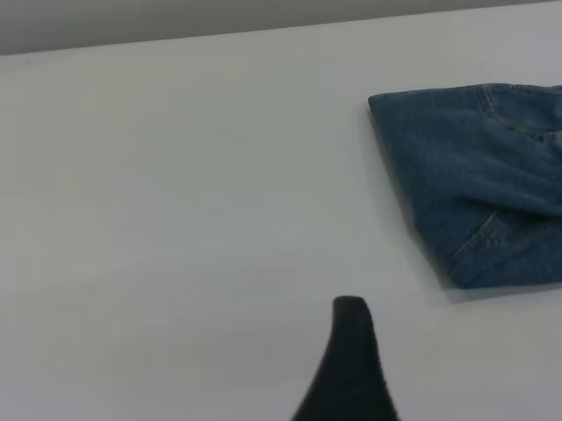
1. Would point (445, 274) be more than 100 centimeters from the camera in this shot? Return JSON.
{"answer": false}
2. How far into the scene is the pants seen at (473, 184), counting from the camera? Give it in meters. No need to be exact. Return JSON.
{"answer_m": 0.51}
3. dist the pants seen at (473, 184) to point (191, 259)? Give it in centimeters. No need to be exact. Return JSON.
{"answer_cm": 27}
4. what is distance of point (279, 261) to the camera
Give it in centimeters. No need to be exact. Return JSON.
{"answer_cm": 50}
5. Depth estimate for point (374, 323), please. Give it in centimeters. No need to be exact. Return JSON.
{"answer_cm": 47}
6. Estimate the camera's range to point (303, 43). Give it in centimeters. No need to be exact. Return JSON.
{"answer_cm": 70}
